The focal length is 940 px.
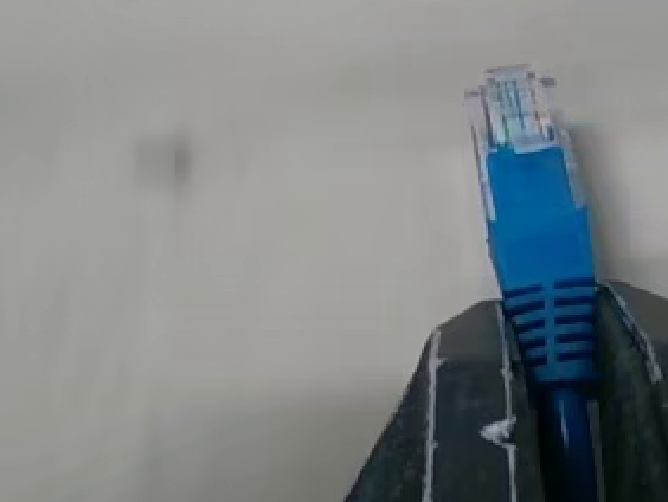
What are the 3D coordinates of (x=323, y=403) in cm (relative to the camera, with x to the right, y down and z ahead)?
(-0.1, 1.6, 10.1)

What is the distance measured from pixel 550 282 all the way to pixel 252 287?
0.035m

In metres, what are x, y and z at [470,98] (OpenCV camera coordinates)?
(0.017, -0.019, 0.117)

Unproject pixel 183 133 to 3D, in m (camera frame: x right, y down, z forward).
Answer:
(-0.019, -0.015, 0.123)

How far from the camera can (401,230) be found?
0.360 feet

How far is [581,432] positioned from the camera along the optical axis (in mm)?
89

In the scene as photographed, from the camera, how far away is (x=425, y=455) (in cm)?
7.0

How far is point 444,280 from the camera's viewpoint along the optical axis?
0.105 meters

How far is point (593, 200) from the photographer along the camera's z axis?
10.6 centimetres

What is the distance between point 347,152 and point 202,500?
1.75 inches

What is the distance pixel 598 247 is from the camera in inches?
4.01

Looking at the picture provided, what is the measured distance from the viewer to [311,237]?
112 millimetres

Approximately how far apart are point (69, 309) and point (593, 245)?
0.198 feet

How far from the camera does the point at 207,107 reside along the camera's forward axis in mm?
124

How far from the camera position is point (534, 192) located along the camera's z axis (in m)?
0.105
